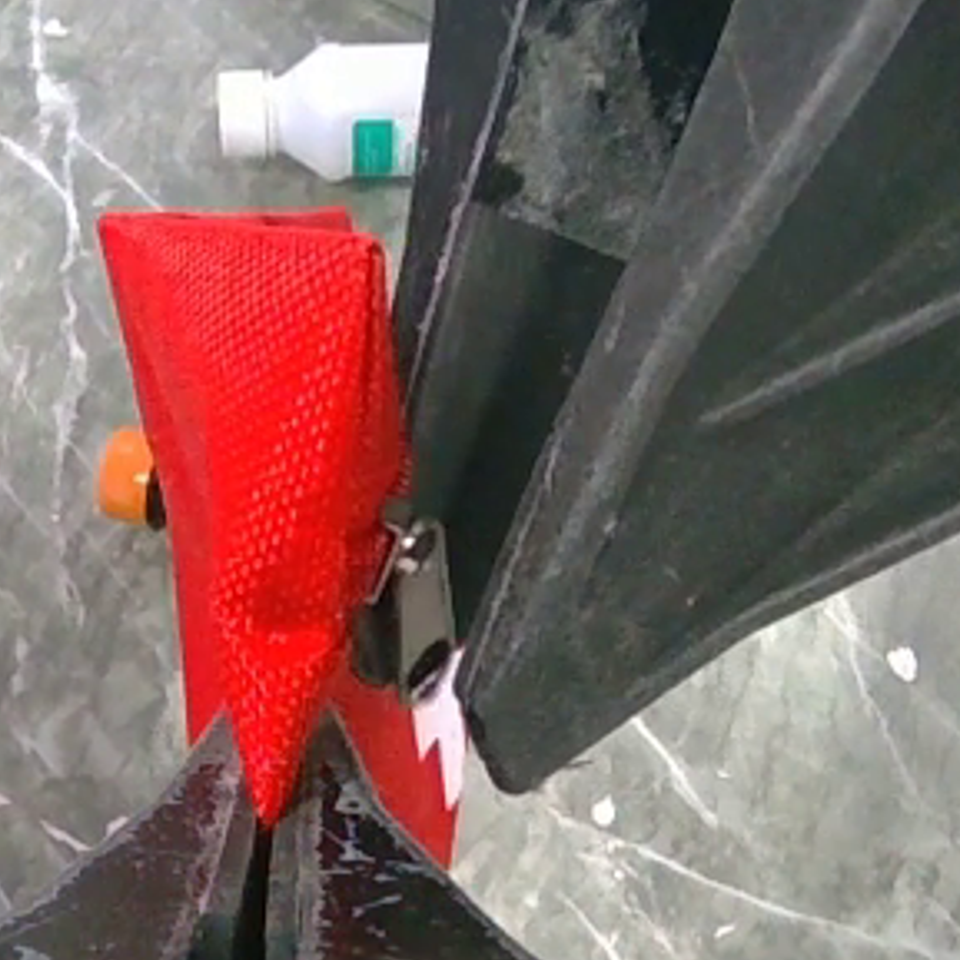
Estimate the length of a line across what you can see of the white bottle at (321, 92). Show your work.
Real size: about 4.5 cm
Edges: (320, 44), (325, 180)
Apparent size = sqrt((325 - 320)^2 + (180 - 44)^2) = 136 px
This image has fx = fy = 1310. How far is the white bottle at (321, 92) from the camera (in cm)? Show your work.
Depth = focal length * real size / apparent size = 1310 * 4.5 / 136 = 43.3 cm
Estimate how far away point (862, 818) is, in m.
0.381
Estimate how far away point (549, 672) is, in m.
0.110
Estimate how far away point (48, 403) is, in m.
0.437
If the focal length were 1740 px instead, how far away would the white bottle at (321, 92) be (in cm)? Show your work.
Depth = focal length * real size / apparent size = 1740 * 4.5 / 136 = 57.6 cm
